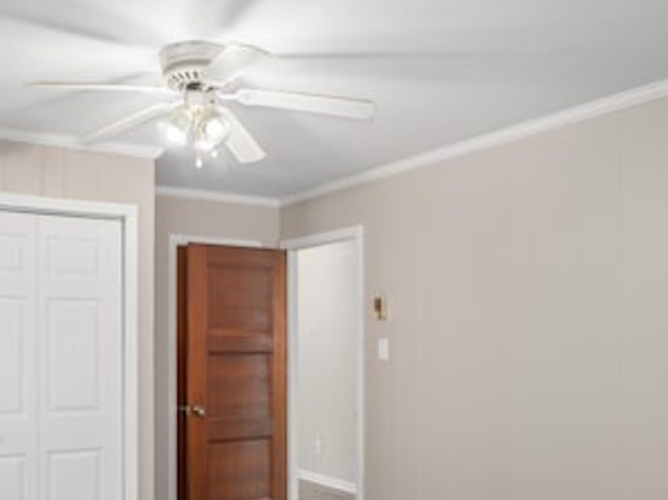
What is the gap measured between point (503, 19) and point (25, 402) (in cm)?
277

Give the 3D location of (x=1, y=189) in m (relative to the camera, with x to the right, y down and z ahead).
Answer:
(-1.66, -0.30, 3.68)

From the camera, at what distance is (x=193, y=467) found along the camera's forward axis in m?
5.02

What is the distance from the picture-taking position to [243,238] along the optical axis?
5608 mm

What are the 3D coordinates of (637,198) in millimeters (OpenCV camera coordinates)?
(1290, -203, 3525)

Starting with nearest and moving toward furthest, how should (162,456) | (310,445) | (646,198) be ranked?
(646,198), (162,456), (310,445)

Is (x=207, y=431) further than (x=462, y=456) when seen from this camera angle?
Yes

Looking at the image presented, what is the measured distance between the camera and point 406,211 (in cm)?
467

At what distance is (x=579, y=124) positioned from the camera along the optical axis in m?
3.78

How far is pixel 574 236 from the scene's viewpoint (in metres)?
3.76

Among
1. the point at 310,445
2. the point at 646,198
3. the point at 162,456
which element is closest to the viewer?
the point at 646,198

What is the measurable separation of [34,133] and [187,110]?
56.5 inches

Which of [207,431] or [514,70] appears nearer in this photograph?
[514,70]

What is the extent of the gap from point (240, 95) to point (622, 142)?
179 cm

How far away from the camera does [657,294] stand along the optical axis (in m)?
3.41

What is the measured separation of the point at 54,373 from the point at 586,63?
2.81m

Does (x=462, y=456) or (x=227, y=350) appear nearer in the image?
(x=462, y=456)

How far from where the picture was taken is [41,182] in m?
3.82

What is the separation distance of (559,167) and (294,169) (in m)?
1.63

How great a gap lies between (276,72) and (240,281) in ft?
8.23

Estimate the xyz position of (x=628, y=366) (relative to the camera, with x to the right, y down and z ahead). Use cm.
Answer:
(127, 52, 348)

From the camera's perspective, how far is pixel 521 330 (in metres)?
3.95

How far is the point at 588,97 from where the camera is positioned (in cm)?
361
